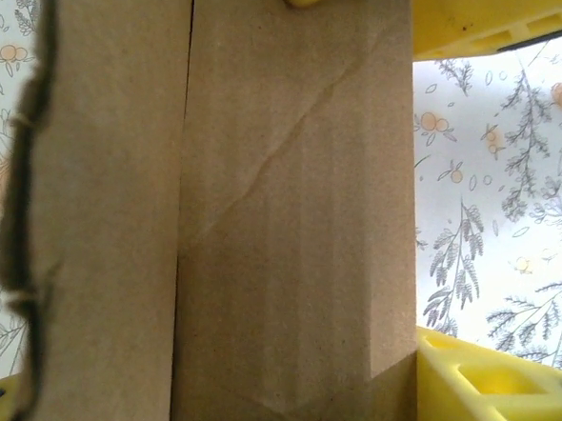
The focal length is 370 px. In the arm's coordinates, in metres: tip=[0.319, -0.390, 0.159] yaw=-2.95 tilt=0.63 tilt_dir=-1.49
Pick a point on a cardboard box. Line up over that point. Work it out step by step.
Cardboard box: at (296, 338)
Where the gripper would land: (282, 346)
Gap right in the image: about 0.001 m
Gap up in the image: about 0.006 m
Image right, in the arm's axes = (cos(yaw), sin(yaw)) = (cos(-2.95), sin(-2.95)) = (-0.982, -0.190)
Image up, in the arm's axes = (-sin(yaw), cos(yaw)) = (0.190, -0.982)
Move = gap right * image right + gap up * image up = 0.001 * (-0.982, -0.190) + 0.006 * (0.190, -0.982) = (0.000, -0.006) m
New position = tip + move = (0.319, -0.390) + (0.000, -0.006) = (0.319, -0.396) m
Distance to move = sqrt(0.000^2 + (-0.006)^2) = 0.006 m
Lined up before the move (within 0.02 m)? 0.006 < 0.02, so yes
